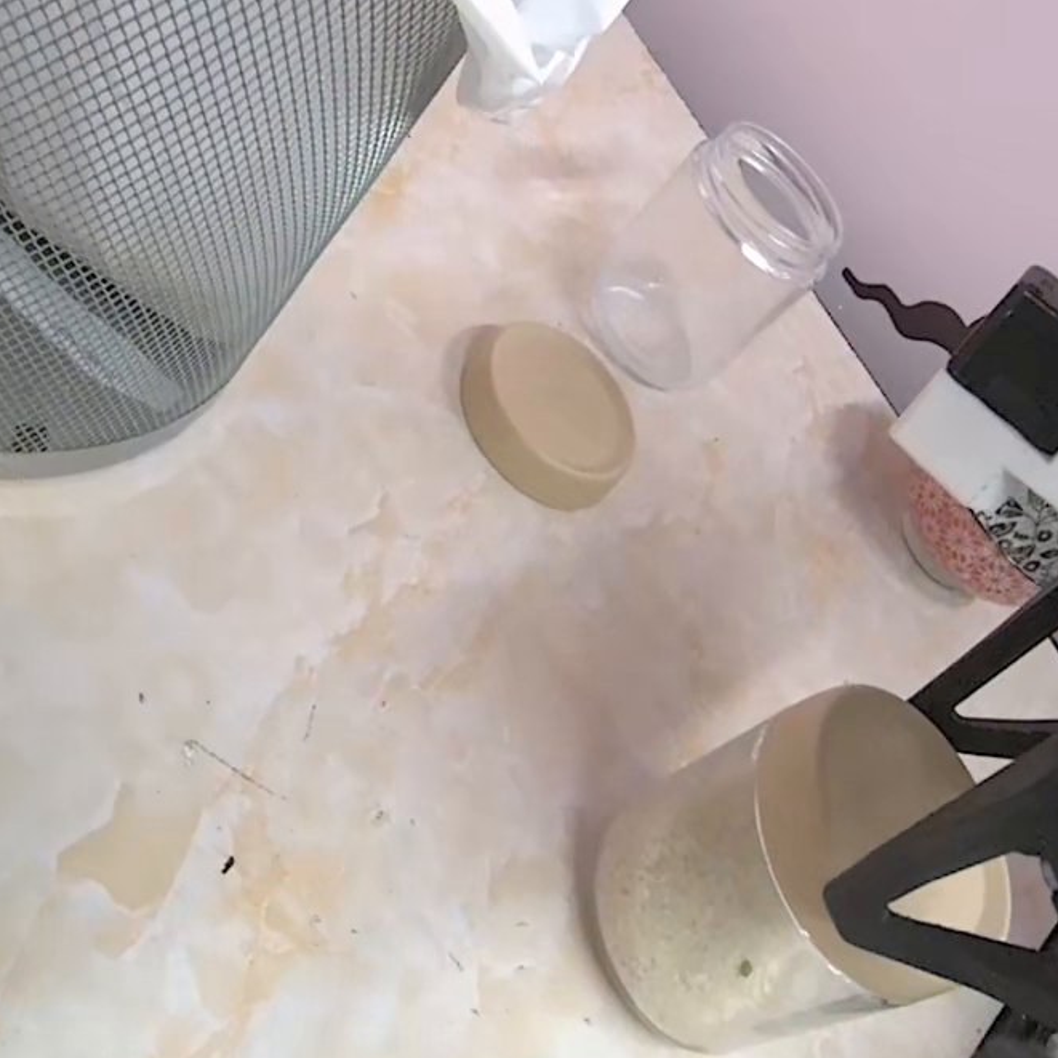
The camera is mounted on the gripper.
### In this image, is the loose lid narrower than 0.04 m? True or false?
false

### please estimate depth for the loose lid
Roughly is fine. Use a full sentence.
The loose lid appears at a camera distance of 0.47 m.

